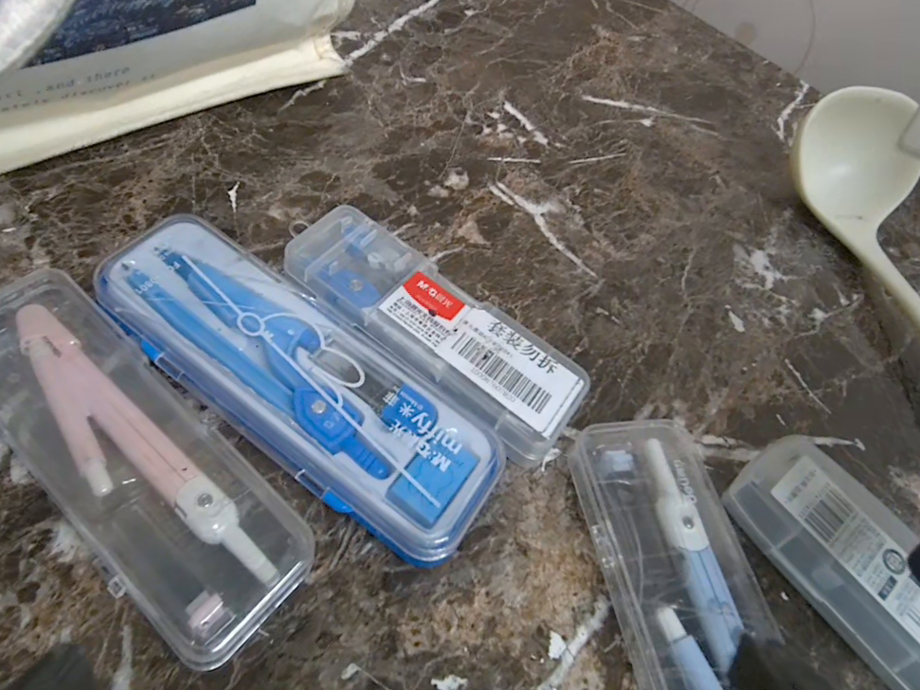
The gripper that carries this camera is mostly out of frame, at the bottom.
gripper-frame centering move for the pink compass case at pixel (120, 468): left by 8.8 centimetres, down by 3.7 centimetres
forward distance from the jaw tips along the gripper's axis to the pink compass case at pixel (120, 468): 9.0 centimetres
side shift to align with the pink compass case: left by 8.8 centimetres
